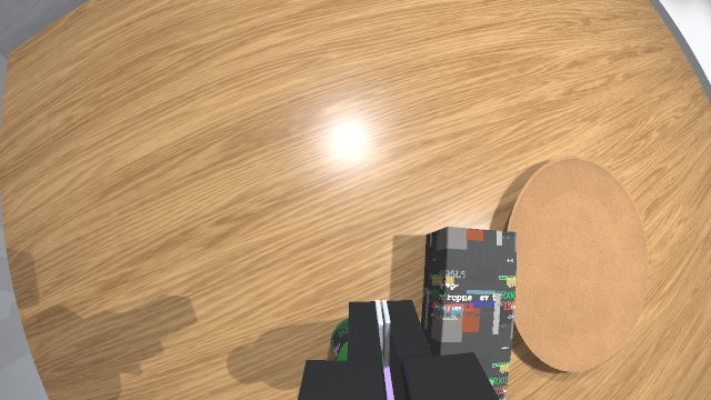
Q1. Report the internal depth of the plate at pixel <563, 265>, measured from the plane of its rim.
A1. 17 millimeters

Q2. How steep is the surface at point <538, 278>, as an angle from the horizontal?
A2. 0 deg

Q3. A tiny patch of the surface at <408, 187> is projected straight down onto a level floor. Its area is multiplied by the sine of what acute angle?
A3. 90 deg

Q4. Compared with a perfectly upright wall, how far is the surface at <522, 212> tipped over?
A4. 65 deg

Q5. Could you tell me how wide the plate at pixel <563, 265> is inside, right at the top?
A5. 250 millimeters

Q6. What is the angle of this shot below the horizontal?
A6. 76 deg

